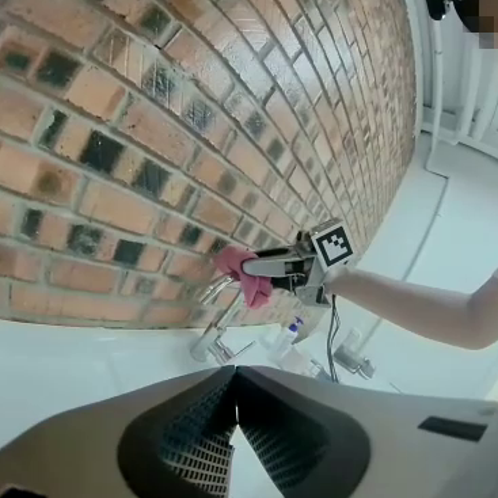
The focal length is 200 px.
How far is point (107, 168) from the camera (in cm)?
23.0
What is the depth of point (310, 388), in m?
0.075
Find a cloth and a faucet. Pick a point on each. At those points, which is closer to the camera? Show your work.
Cloth: at (258, 288), depth: about 36.2 cm
Faucet: at (209, 342), depth: about 47.4 cm
Compare the depths: 36.2 < 47.4
Closer: cloth
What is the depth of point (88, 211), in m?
0.240
